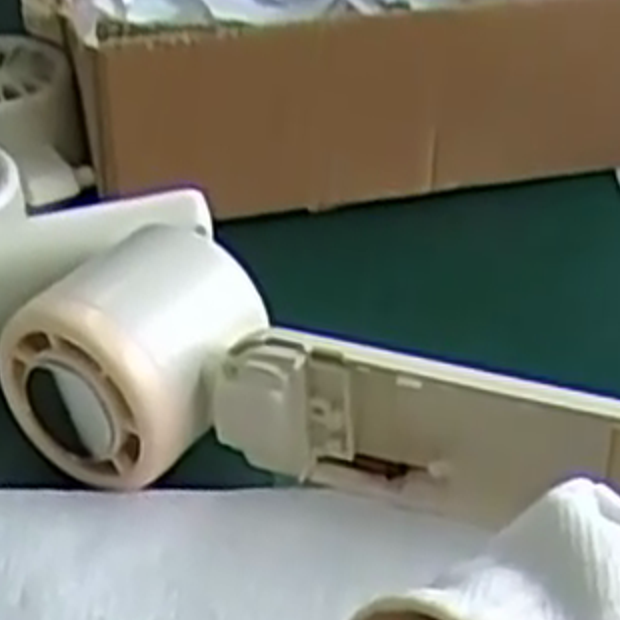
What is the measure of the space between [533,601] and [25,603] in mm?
138

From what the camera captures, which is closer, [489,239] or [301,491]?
[301,491]

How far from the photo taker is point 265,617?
329 mm

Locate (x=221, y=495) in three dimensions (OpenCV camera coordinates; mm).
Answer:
(-23, 49, 361)

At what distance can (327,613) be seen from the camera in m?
0.331

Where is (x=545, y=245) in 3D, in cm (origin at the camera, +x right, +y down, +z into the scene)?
(7.9, -2.2, 47.5)

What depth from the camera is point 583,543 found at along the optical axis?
252mm

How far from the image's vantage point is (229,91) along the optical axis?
0.432 m

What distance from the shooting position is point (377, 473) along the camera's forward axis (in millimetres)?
357

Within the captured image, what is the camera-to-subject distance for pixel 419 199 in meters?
0.477

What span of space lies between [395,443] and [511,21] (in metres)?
0.151

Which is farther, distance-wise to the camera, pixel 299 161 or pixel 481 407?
pixel 299 161

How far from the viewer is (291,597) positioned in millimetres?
334

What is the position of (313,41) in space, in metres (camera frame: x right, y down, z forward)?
(0.001, -0.081, 0.417)

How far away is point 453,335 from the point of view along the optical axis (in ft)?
1.544

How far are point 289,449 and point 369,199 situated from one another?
144 mm

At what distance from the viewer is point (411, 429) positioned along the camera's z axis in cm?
34.4

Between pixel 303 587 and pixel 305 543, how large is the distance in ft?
0.048

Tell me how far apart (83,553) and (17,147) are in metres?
0.155

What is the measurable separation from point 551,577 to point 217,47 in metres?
0.223

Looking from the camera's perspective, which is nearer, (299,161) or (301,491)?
(301,491)
